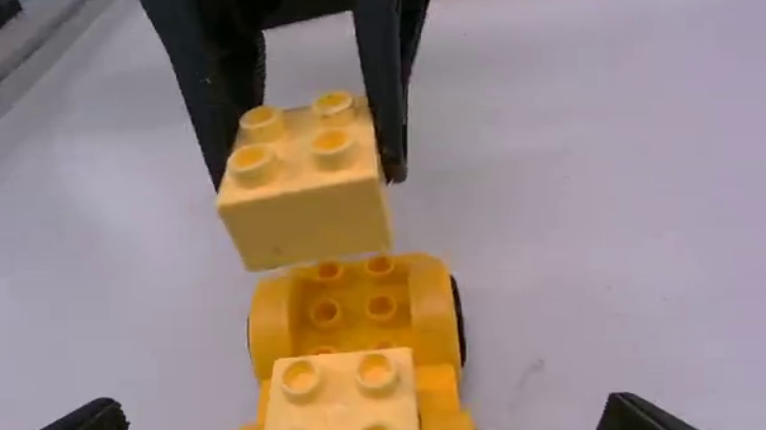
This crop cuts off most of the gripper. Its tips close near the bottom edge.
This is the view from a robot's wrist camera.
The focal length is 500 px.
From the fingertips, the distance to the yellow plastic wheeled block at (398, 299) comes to 5.2 cm.
